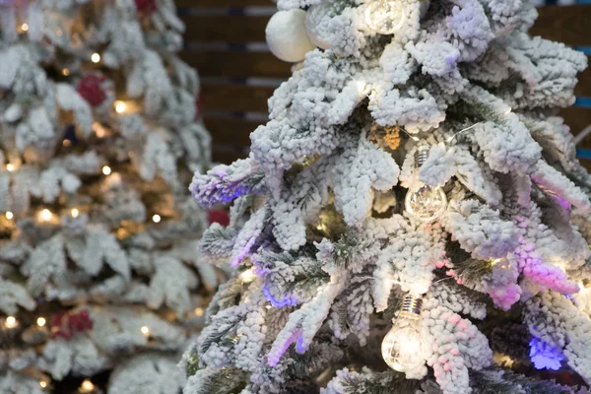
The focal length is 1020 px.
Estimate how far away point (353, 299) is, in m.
1.26
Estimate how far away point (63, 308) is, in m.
2.09
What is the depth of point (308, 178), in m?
1.30
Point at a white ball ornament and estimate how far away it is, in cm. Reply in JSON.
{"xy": [289, 35], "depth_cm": 135.4}
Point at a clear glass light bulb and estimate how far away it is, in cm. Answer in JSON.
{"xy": [404, 345], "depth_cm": 121.2}
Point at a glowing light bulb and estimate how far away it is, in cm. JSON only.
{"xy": [425, 194], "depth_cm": 123.9}
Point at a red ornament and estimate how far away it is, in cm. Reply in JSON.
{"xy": [70, 323], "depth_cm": 200.9}
